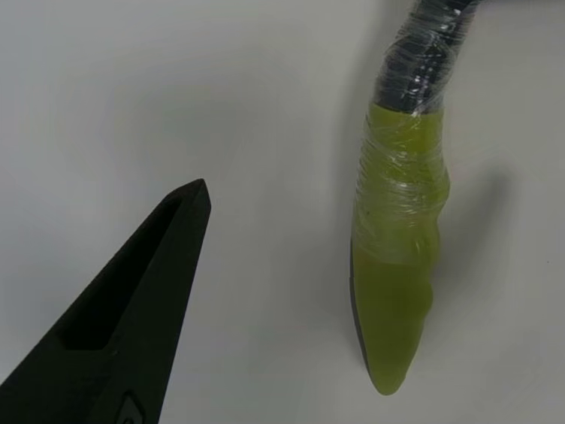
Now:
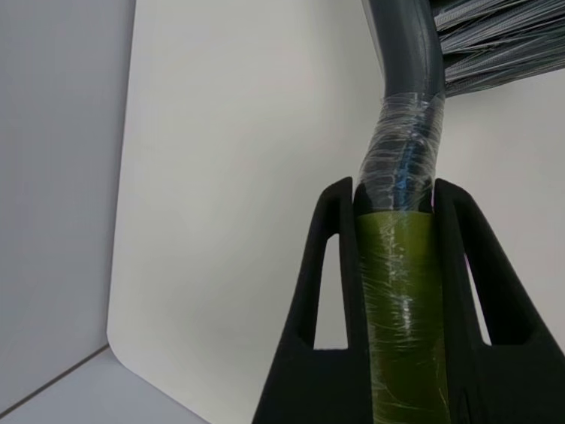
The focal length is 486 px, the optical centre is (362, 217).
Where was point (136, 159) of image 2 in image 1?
out of view
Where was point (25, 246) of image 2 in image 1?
out of view
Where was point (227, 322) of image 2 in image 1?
hidden
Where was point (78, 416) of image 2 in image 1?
out of view
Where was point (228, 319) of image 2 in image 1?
hidden
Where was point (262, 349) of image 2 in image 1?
hidden
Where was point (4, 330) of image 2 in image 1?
out of view
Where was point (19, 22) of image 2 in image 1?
out of view
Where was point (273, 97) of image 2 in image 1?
out of view
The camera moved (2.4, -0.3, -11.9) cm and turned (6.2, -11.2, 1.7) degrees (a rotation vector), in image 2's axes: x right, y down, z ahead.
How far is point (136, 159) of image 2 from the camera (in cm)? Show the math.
Same point in image 1: out of view, so can't triangulate
Estimated depth ≈ 36.7 cm
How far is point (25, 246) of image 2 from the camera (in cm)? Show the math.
Same point in image 1: out of view, so can't triangulate
Estimated depth ≈ 32.6 cm
